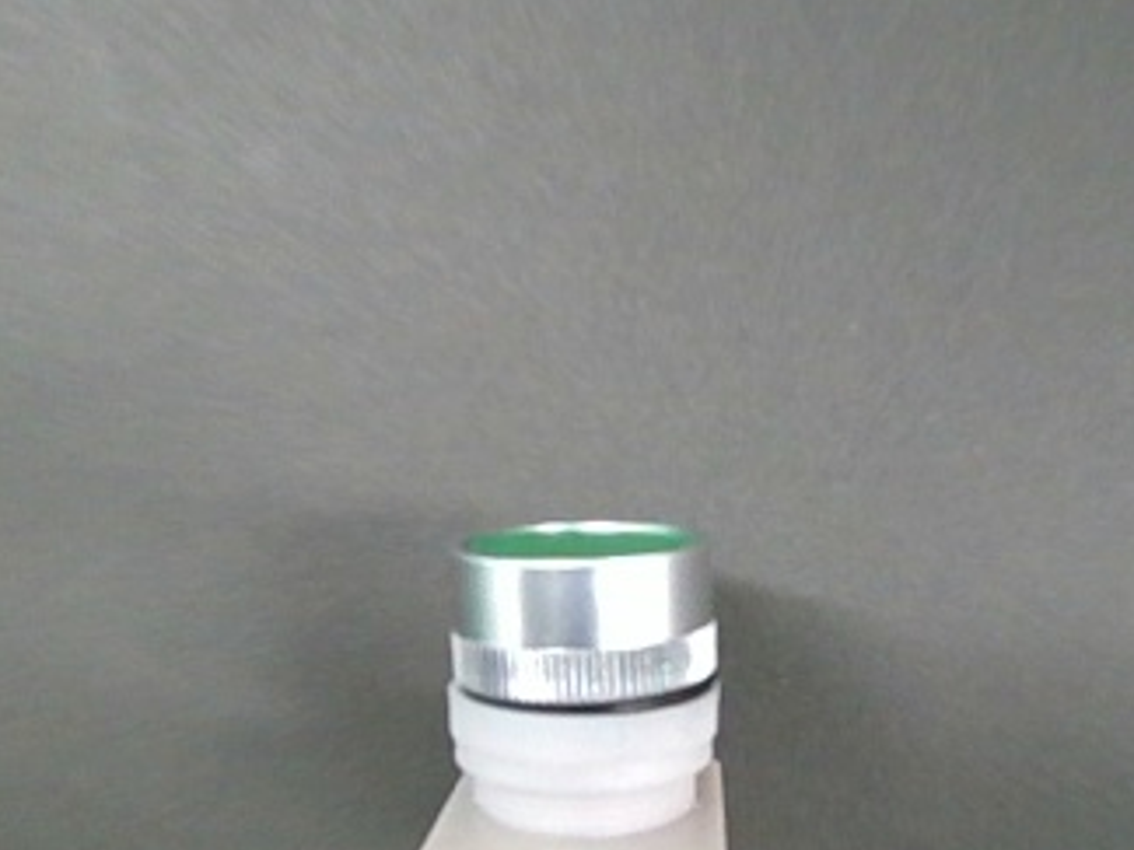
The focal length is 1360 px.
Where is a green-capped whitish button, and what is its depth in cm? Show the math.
Location: (582, 613)
Edges: (463, 613), (712, 613)
Span in pixels = 712 - 463 = 249 px
Physical span ≈ 2.6 cm
Depth = focal length * physical span / span in pixels = 1360 * 2.6 / 249 = 14.2 cm
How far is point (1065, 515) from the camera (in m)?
0.19
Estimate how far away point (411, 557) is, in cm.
18.9
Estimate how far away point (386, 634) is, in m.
0.19
